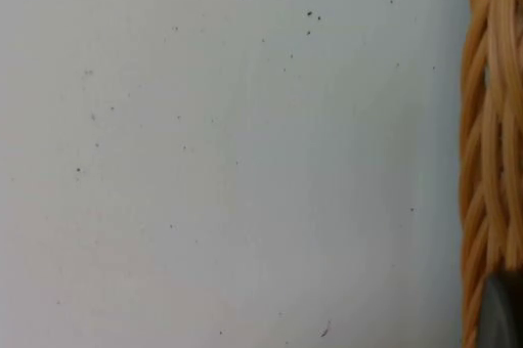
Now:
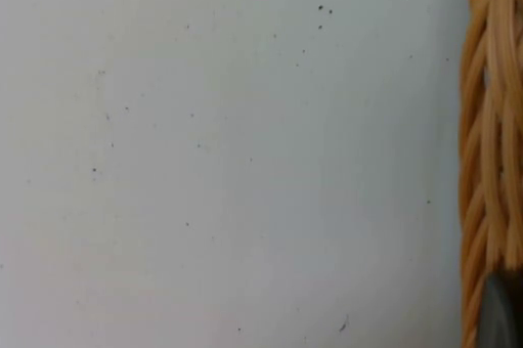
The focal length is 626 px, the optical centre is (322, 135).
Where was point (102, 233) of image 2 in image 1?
[85, 235]
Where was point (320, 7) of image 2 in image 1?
[309, 13]
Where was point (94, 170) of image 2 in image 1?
[78, 170]
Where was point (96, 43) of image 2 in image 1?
[84, 43]
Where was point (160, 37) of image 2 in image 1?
[148, 38]
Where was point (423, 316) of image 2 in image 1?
[408, 325]
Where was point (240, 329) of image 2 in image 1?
[223, 334]
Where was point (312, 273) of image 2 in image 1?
[297, 279]
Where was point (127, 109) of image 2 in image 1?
[113, 109]
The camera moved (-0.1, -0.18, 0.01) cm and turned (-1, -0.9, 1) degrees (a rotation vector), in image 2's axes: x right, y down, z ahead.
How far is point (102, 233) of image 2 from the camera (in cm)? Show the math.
Match in image 1: (85, 235)
Lens distortion: small
With the camera's turn undone = (85, 235) rotated by (1, 0.9, -1) degrees = (98, 227)
Parallax in y = 227 − 233 = -6 px, too small to triangulate
Depth ≈ 16.0 cm
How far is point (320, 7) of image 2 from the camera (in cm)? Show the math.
Match in image 1: (309, 13)
Lens distortion: small
With the camera's turn undone = (309, 13) rotated by (1, 0.9, -1) degrees = (317, 2)
Parallax in y = 2 − 7 = -5 px, too small to triangulate
Depth ≈ 18.7 cm
